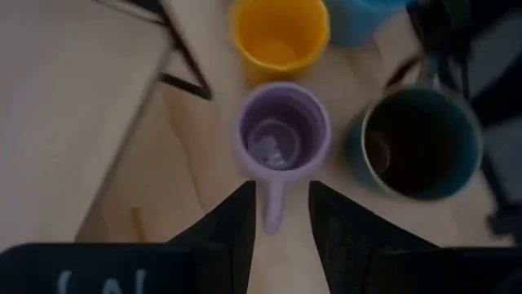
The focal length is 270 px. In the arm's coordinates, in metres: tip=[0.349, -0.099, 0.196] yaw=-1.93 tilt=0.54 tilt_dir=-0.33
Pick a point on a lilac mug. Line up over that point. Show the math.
Lilac mug: pixel (283, 135)
Going straight down, the gripper lands at: (275, 199)
Gap right in the picture ~ 0.009 m
Gap up in the picture ~ 0.070 m
Picture right, in the arm's axes = (cos(yaw), sin(yaw)) = (cos(-1.93), sin(-1.93)) = (-0.352, -0.936)
Picture up, in the arm's axes = (-sin(yaw), cos(yaw)) = (0.936, -0.352)
Move = gap right * picture right + gap up * picture up = 0.009 * (-0.352, -0.936) + 0.070 * (0.936, -0.352) = (0.062, -0.033) m
New position = tip + move = (0.349, -0.099) + (0.062, -0.033) = (0.411, -0.132) m
Distance to move = sqrt(0.062**2 + (-0.033)**2) = 0.070 m
Lined up to begin with (within 0.02 m)? 0.070 >= 0.02, so no
